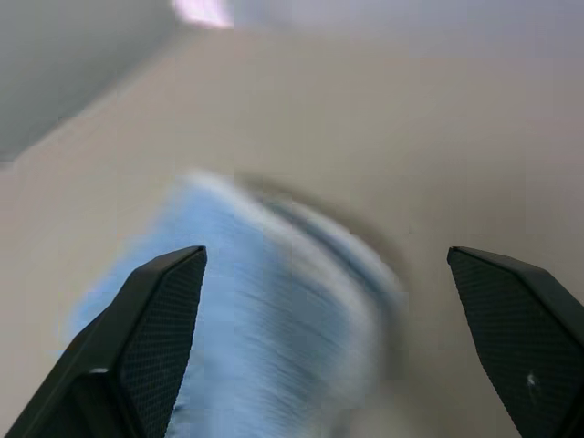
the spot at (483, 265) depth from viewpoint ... 3in.
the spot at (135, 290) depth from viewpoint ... 3in.
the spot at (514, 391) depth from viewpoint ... 3in.
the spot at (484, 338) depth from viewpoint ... 3in.
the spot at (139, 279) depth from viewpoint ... 3in.
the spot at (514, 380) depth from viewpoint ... 3in.
